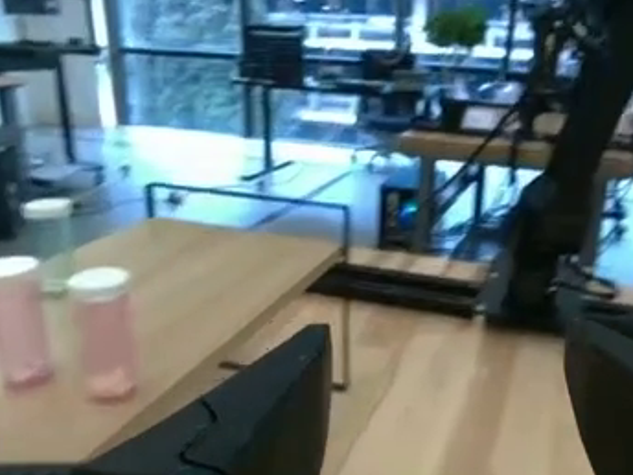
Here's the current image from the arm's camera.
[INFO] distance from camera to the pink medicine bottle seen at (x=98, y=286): 0.269 m
